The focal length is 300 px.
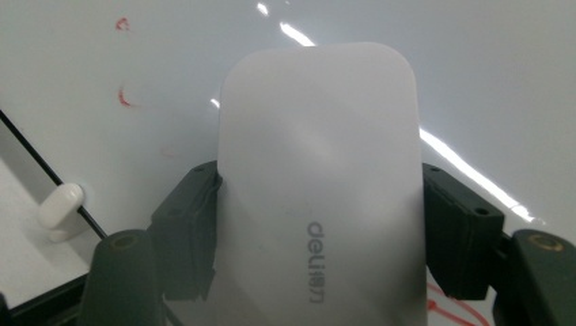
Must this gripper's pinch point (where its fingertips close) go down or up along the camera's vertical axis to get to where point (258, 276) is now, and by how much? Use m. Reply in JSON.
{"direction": "down", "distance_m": 0.021}

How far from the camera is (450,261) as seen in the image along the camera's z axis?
2.86 inches

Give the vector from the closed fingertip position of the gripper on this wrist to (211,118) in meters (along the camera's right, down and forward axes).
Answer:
(-0.040, -0.027, 0.010)

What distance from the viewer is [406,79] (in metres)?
0.083

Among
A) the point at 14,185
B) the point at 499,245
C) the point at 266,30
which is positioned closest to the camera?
the point at 499,245

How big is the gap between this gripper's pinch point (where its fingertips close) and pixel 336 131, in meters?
0.036

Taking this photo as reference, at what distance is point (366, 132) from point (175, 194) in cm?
5.3

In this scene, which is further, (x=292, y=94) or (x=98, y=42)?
(x=98, y=42)

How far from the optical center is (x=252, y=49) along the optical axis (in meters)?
0.122

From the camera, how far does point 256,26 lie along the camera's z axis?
0.403ft

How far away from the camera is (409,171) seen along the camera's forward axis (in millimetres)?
79

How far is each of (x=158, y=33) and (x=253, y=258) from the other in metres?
0.109

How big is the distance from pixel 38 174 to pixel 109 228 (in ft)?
0.217

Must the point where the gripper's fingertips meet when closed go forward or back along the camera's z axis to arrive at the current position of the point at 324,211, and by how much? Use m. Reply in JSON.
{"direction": "back", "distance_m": 0.036}

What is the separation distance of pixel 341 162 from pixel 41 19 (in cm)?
16.1

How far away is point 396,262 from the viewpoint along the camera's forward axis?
74 mm

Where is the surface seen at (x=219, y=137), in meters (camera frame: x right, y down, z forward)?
(-0.019, -0.007, 0.084)

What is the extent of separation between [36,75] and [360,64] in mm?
151

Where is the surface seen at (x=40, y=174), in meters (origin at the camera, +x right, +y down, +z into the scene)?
(-0.131, 0.006, 0.156)

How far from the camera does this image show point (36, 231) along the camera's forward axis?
0.459 ft

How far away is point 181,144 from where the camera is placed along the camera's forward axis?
4.87 inches

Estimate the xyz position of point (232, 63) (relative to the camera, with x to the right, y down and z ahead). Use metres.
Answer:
(-0.022, -0.042, 0.123)

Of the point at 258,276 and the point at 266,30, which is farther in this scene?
the point at 266,30

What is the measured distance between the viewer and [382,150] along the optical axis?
7.9 cm

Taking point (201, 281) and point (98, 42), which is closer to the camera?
point (201, 281)

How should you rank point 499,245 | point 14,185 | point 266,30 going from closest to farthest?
point 499,245
point 266,30
point 14,185

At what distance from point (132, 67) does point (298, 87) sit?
8.8 centimetres
